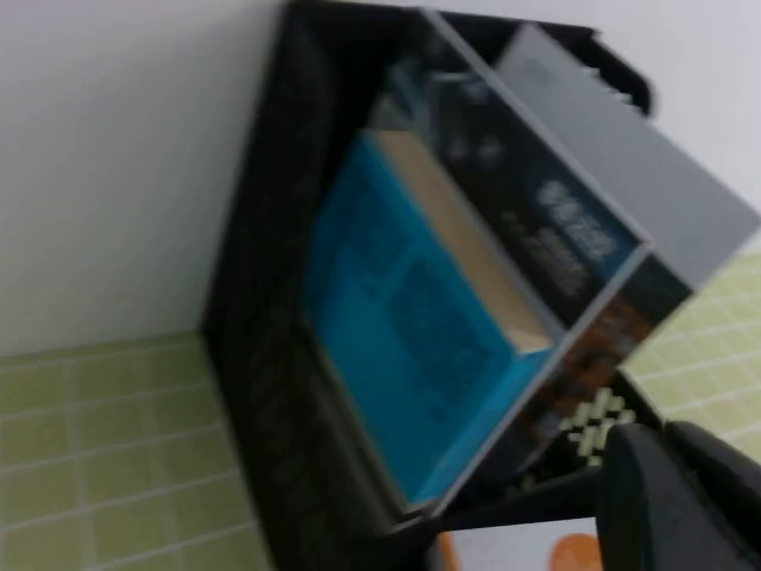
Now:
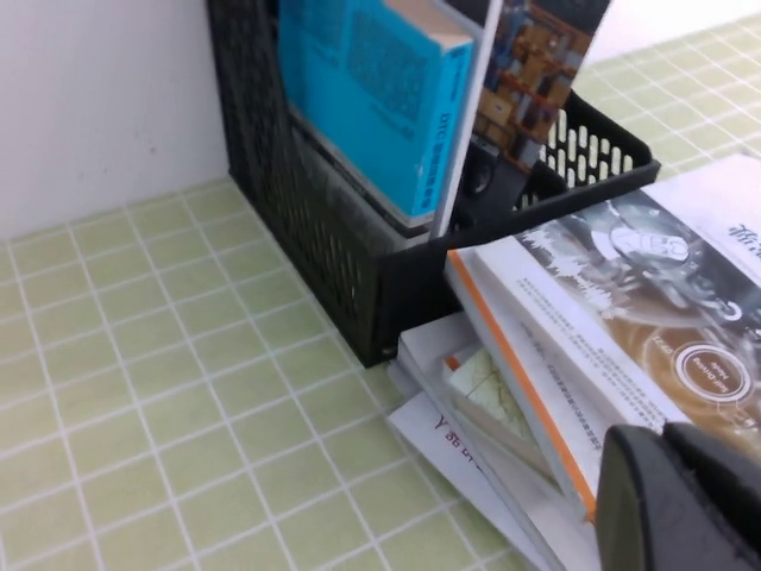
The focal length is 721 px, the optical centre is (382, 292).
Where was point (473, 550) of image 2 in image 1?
out of view
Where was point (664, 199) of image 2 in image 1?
hidden
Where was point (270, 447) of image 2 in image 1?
out of view
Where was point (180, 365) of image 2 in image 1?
out of view
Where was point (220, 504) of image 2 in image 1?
out of view
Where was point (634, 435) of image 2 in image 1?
on the gripper
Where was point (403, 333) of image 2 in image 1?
out of view
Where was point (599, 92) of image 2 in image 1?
hidden
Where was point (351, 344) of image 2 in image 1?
out of view
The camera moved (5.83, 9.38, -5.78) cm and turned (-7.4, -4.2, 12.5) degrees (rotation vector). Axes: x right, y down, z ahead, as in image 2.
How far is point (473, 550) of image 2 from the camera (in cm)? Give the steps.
Same point in image 1: out of view, so can't triangulate
Depth by eye ≈ 42.3 cm
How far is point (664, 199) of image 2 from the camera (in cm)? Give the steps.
Same point in image 1: hidden, so can't triangulate
Depth by eye ≈ 49.5 cm
